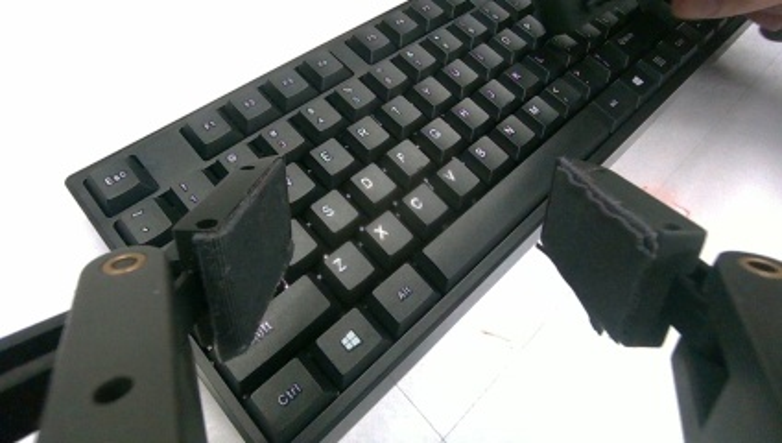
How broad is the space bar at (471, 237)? 0.6 inches
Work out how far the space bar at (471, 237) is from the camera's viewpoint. 5.9 inches
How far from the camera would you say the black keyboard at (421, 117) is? 6.7 inches
